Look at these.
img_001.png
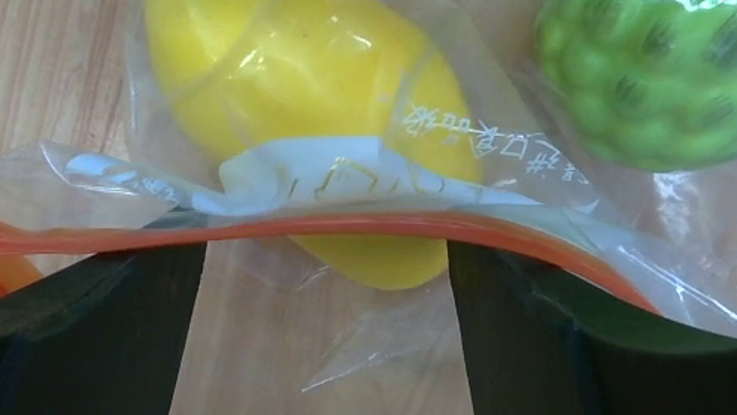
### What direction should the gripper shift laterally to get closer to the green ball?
right

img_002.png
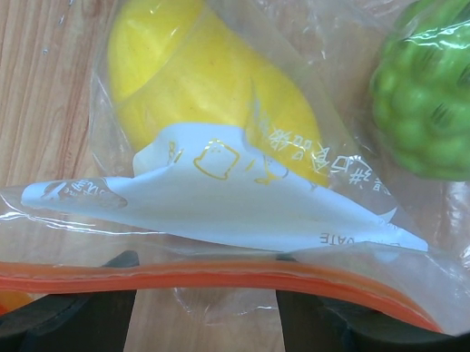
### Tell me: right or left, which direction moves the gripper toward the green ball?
right

